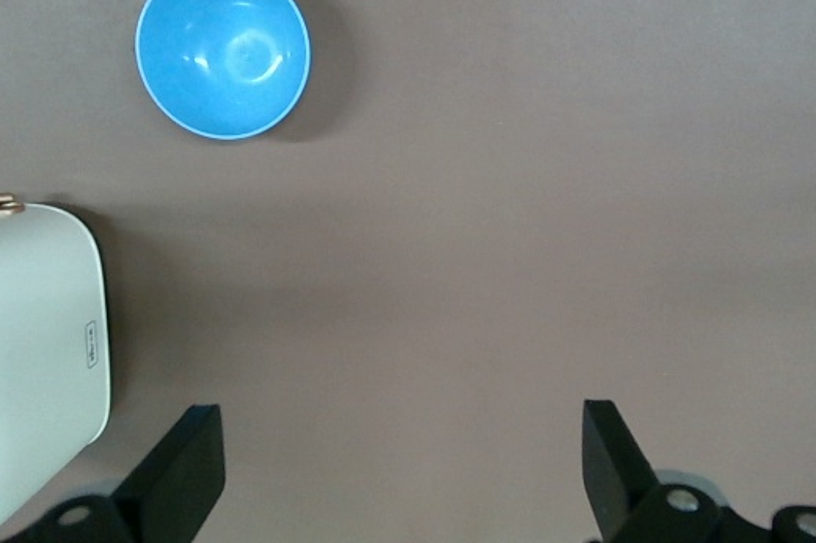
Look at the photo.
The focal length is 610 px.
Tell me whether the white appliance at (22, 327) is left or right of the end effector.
Easy: left.
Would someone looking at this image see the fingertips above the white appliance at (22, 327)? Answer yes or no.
No.
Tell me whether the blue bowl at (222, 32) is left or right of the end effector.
Easy: left.
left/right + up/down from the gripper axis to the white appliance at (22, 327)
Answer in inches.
Shift 11.9 in to the left and 2.7 in down.
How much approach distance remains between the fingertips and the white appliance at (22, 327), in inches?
Close to 10.9 in.
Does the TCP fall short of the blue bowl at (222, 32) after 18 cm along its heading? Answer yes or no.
Yes
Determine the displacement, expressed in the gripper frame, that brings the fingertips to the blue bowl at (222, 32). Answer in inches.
The TCP reaches the blue bowl at (222, 32) after a tool-frame translation of 6.9 in to the left, 6.2 in up and 14.0 in forward.
